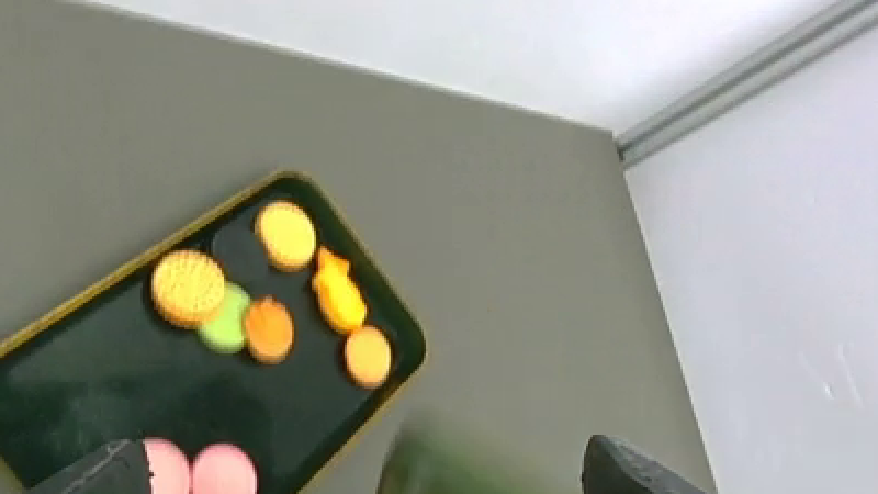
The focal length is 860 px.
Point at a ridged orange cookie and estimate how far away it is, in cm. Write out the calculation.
Position in the image: (187, 279)
Edge pixels: (188, 251), (188, 328)
Span in pixels = 328 - 251 = 77 px
True span ≈ 5.2 cm
Distance from the camera = focal length × true span / span in pixels = 860 × 5.2 / 77 = 58.1 cm
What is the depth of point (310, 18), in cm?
67.8
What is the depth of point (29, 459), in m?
0.482
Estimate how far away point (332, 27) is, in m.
0.696
